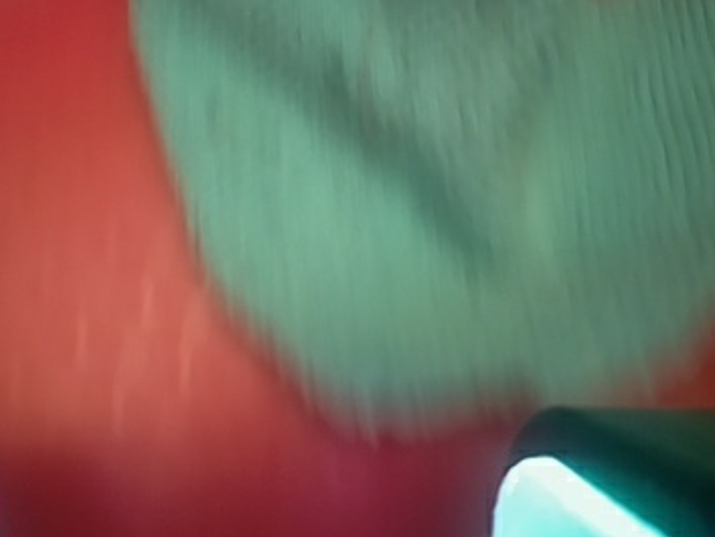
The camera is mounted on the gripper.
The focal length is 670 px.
For the log: distance between the surface at (x=691, y=7) and the surface at (x=527, y=94)? [mm] Use a full sentence. -> Measured point to point, the surface at (x=691, y=7) and the surface at (x=527, y=94) are 39 mm apart.
What distance separates the surface at (x=643, y=88) from the camera? [mm] Use a full sentence. -> The surface at (x=643, y=88) has a depth from the camera of 112 mm.
So how far away from us is the surface at (x=270, y=258) in this picture? [mm] Use a full sentence. -> The scene depth at the surface at (x=270, y=258) is 103 mm.
In three-dimensional space, how far apart are the surface at (x=252, y=116) and the surface at (x=428, y=444)? [mm] Use a full sentence. -> The direct distance between the surface at (x=252, y=116) and the surface at (x=428, y=444) works out to 57 mm.
